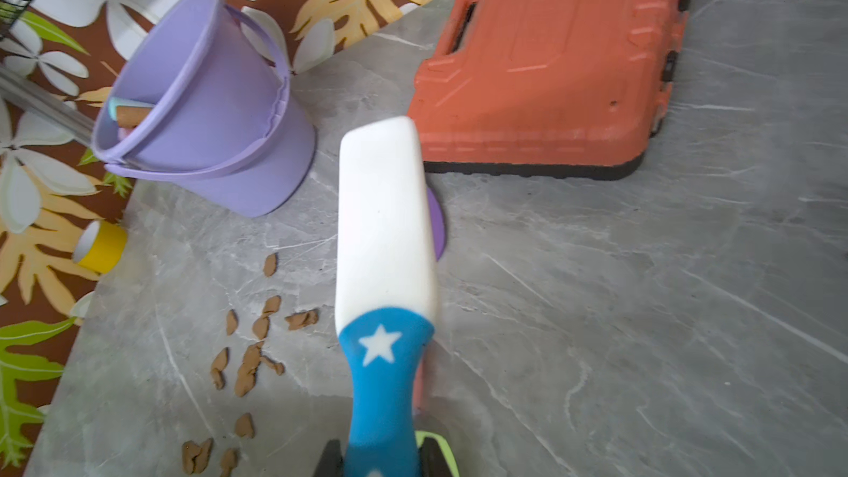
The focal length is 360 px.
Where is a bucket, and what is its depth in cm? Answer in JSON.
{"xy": [222, 139], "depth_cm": 36.9}
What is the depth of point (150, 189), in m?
0.740
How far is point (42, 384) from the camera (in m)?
0.648
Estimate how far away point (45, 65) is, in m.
0.646
